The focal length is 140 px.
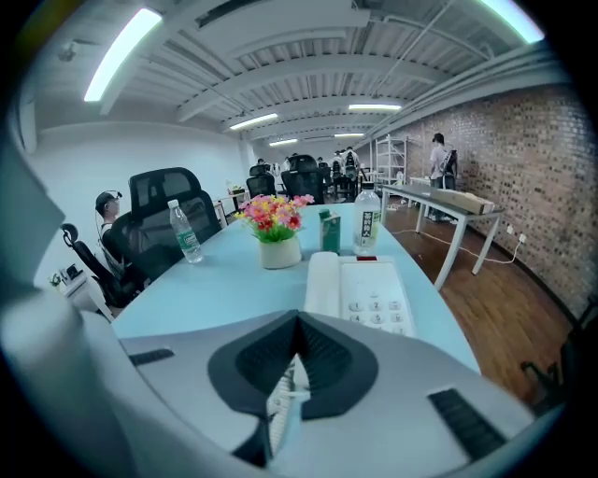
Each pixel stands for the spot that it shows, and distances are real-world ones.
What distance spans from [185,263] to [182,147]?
3320 millimetres

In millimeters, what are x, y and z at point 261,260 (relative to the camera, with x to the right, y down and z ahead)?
(-103, 63, 380)

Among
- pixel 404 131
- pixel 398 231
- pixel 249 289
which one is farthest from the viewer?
pixel 404 131

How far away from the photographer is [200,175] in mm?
2732

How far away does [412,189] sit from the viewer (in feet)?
4.082

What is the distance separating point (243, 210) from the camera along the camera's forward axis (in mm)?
314

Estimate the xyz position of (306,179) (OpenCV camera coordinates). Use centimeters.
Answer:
(7.8, -54.2, 125.1)

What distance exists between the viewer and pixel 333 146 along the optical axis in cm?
484.5

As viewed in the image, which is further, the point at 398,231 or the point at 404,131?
the point at 404,131

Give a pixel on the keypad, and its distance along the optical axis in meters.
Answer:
(377, 305), 0.176 meters

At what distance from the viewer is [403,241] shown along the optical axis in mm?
1781

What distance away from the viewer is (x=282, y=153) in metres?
4.923

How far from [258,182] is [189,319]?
2.348m

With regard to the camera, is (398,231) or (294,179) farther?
(398,231)

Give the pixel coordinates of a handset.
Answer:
(323, 276)

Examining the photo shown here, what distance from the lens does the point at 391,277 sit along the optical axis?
8.08 inches

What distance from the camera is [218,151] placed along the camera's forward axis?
3.232 meters

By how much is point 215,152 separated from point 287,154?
270.4cm

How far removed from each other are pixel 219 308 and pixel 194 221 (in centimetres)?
52.5
